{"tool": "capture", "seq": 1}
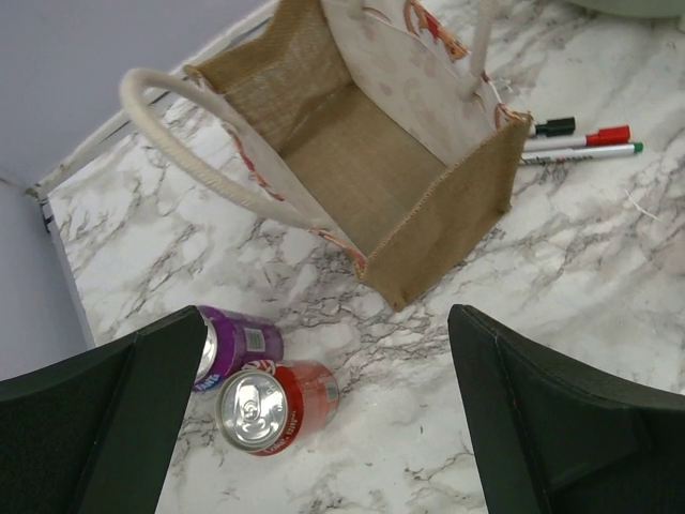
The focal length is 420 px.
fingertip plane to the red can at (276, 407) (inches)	0.9
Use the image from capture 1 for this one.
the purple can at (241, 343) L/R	left
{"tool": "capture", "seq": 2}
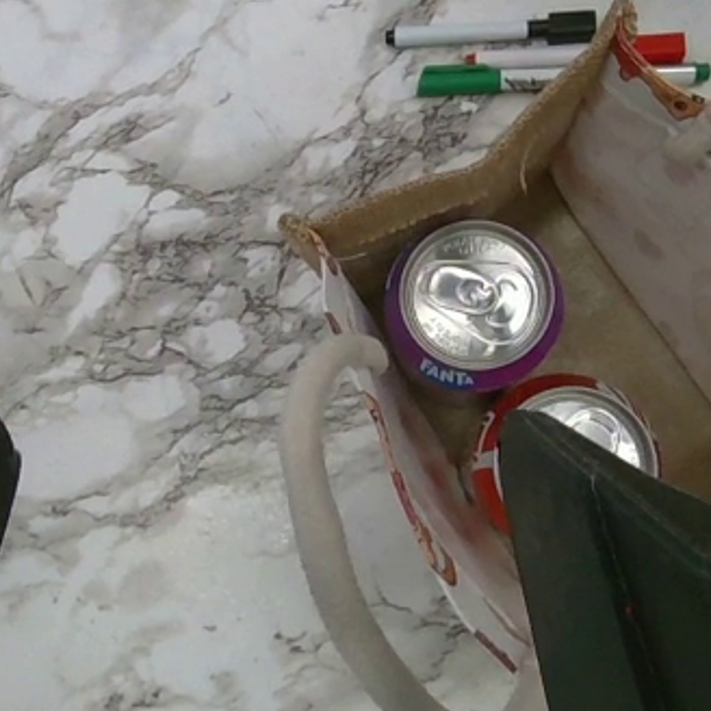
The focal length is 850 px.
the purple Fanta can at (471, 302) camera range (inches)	11.9
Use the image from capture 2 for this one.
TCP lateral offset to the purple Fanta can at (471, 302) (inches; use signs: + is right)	2.8
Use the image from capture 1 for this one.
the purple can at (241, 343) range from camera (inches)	12.6
